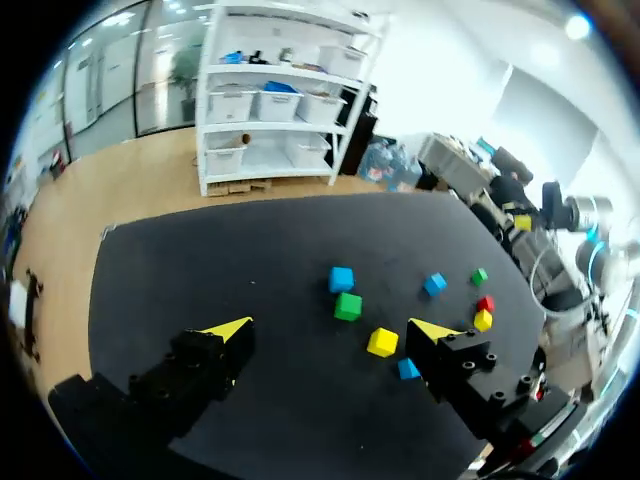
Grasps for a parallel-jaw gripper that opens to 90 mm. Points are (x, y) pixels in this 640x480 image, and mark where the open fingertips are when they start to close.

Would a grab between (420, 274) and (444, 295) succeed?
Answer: Yes

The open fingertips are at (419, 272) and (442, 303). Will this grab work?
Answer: Yes

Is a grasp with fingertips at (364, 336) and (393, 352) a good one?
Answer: Yes

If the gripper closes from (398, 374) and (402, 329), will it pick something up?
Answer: No

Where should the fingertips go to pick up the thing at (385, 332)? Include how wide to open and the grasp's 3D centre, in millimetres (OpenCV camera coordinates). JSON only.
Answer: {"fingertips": [[355, 347], [401, 342]], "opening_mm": 79, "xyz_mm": [74, 149, 280]}

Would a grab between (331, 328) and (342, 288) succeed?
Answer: No

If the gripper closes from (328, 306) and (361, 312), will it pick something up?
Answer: Yes

